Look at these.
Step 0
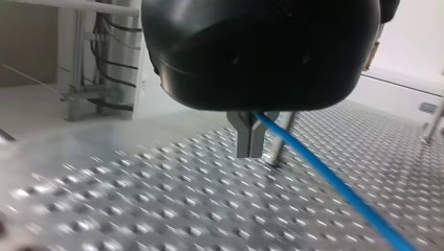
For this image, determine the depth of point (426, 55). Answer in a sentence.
I'd estimate 121.0 cm.
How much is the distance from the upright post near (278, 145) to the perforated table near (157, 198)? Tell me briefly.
Around 12.2 cm, point to point.
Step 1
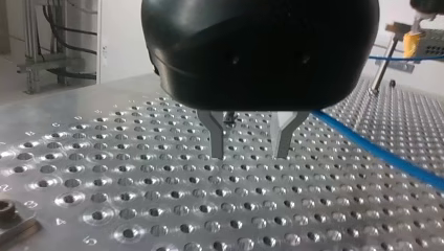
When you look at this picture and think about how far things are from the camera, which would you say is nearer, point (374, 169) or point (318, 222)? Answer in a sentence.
Point (318, 222) is the nearer one.
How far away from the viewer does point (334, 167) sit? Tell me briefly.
Around 26.2 cm.
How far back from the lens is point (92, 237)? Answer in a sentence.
It's 14.9 cm away.
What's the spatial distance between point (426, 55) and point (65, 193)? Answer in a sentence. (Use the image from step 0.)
I'd say 137.9 cm.
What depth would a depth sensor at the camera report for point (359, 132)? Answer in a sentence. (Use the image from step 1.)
I'd say 34.9 cm.
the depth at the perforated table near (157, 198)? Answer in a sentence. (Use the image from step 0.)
It's about 19.3 cm away.
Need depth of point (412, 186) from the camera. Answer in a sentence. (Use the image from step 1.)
The camera is 25.9 cm from point (412, 186).
